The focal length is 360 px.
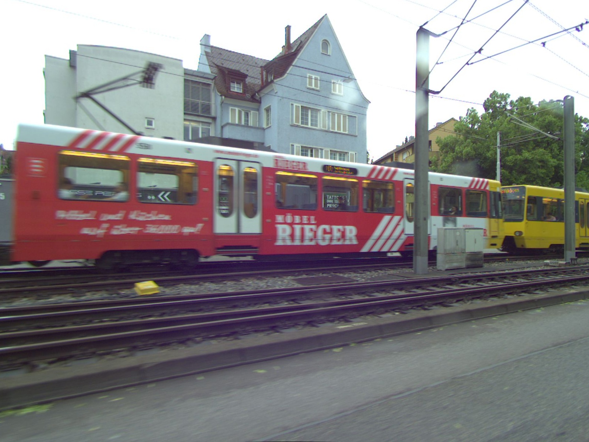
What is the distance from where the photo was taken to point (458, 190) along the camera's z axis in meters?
19.0

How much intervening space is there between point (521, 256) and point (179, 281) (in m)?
16.6

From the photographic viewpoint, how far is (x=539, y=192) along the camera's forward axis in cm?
1841

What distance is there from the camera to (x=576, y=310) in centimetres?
654

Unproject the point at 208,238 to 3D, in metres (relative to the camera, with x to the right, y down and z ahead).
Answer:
(-2.37, 0.46, 9.94)

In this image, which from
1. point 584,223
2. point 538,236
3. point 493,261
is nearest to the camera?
point 493,261

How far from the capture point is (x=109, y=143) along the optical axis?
8.76 m

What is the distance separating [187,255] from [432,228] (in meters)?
9.51

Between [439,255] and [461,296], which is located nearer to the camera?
[461,296]

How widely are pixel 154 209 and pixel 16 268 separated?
157 inches

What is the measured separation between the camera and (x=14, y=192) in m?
7.97

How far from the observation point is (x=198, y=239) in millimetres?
9786

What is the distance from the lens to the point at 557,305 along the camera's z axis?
22.8ft

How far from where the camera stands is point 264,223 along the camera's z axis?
10775mm

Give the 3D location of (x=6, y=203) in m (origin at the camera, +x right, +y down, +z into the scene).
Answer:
(-6.19, -0.35, 7.75)

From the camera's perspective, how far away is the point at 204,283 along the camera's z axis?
8.23 m

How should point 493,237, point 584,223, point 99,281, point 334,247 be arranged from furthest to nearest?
point 584,223, point 493,237, point 334,247, point 99,281

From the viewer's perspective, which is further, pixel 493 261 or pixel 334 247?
pixel 493 261

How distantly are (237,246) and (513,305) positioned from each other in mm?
6821

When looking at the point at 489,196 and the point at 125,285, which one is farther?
the point at 489,196

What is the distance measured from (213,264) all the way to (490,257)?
1253cm

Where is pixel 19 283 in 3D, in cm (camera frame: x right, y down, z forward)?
(-618, 134, 811)

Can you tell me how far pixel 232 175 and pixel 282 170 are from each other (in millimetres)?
1625
